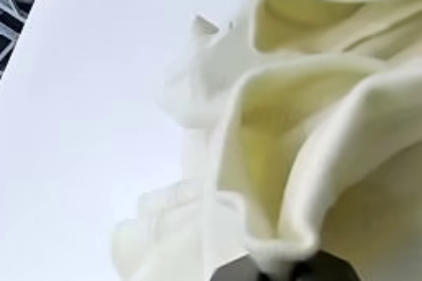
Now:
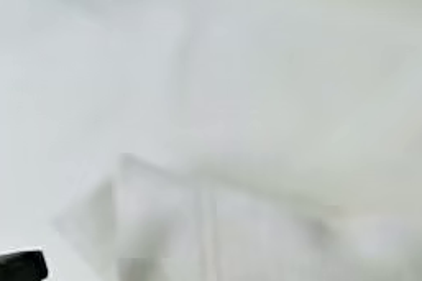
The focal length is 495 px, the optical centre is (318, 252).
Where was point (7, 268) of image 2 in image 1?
on the gripper
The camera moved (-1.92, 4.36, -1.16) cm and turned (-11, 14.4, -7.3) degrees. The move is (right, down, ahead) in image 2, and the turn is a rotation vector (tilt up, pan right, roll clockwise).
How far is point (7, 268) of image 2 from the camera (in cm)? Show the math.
In image 1: it moves with the camera, so can't triangulate
Estimated depth ≈ 8.8 cm
